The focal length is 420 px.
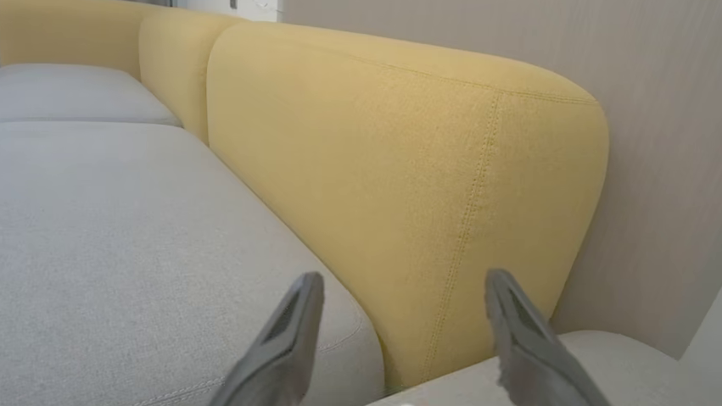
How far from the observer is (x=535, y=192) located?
0.49 metres

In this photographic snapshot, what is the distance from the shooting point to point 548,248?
0.56 metres

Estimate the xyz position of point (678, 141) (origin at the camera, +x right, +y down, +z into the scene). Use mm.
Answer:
(437, -88, 538)

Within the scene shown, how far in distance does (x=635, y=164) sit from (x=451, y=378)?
0.43m

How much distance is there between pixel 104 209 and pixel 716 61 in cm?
89.4

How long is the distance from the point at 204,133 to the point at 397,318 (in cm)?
107.7

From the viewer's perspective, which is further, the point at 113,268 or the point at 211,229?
the point at 211,229

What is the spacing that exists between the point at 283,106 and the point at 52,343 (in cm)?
56.6

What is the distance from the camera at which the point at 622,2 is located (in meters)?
0.59

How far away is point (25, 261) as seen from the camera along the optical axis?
528mm

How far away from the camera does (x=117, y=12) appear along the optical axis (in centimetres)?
225.1

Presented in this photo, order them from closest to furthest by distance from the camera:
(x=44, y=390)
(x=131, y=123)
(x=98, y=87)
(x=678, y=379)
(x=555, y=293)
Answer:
(x=44, y=390) < (x=678, y=379) < (x=555, y=293) < (x=131, y=123) < (x=98, y=87)

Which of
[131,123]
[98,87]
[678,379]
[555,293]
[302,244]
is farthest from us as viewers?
[98,87]

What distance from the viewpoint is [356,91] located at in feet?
2.13

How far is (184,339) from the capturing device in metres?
0.45

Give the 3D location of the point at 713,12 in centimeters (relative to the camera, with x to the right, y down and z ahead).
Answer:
(44.6, -24.5, 49.7)

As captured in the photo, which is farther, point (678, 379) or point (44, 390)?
point (678, 379)

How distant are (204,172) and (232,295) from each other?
50.1 centimetres

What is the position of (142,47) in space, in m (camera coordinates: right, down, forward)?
(-1.057, -0.753, 2.183)

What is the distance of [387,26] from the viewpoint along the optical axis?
1.08 meters

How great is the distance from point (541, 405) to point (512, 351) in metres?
0.01

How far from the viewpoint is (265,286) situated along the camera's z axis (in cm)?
55.5

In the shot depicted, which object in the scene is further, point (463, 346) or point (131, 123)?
point (131, 123)
